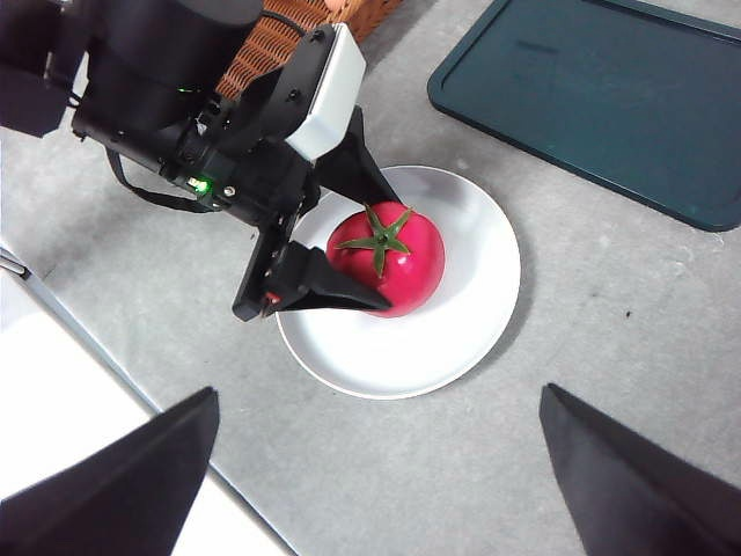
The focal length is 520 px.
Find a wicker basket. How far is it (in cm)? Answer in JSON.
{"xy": [269, 46], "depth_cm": 53.0}
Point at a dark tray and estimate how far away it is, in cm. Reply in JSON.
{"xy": [616, 89], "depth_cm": 40.8}
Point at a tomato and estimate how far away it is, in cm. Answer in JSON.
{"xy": [387, 246], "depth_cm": 33.0}
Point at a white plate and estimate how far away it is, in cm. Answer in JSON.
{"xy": [366, 356], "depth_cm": 37.8}
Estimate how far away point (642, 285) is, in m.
0.349
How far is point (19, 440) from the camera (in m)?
0.434
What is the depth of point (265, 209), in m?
0.283
